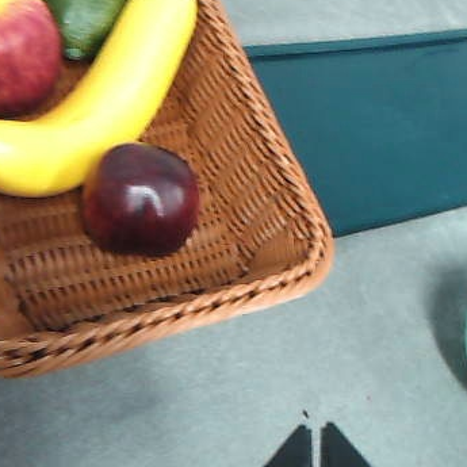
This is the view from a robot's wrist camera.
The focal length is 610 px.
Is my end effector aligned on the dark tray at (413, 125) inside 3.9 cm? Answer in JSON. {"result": false}
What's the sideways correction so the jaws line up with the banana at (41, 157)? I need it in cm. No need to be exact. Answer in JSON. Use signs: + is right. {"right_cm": -14}
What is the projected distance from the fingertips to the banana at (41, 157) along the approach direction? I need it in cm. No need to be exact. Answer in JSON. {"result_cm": 21}
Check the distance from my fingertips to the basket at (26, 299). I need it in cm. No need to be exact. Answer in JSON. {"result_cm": 26}
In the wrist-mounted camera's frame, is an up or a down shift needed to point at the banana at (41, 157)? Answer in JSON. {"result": "up"}
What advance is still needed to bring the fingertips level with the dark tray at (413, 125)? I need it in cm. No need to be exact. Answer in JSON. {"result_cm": 40}
